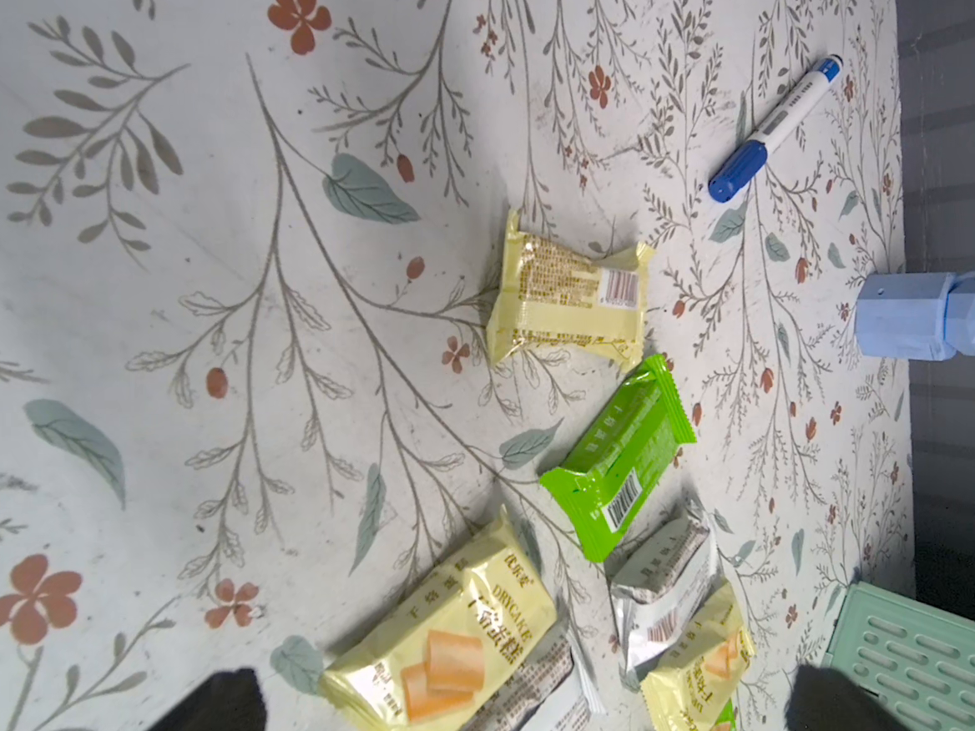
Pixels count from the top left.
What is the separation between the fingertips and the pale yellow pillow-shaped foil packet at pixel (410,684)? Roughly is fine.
about 11 centimeters
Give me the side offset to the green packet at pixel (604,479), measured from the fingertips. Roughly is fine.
4 centimeters to the right
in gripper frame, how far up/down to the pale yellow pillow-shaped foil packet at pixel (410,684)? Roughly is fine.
8 centimeters down
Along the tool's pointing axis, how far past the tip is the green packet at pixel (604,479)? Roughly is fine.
about 14 centimeters
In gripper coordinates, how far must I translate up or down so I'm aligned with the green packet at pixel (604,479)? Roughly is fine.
6 centimeters down
